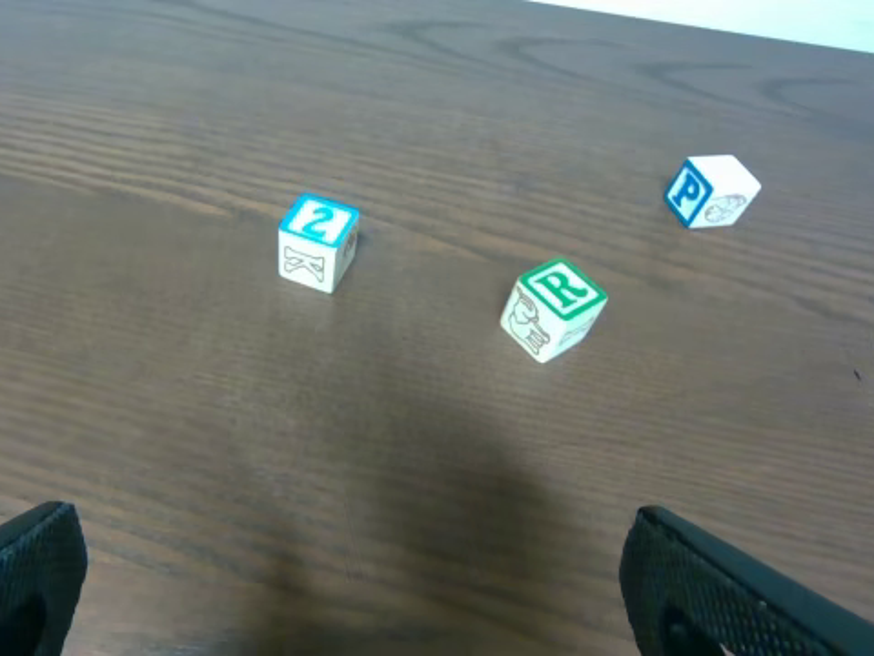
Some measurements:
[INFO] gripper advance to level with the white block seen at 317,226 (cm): 18.6
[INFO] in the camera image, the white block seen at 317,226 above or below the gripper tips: above
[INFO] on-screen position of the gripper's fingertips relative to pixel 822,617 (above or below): above
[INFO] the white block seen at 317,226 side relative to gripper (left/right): left
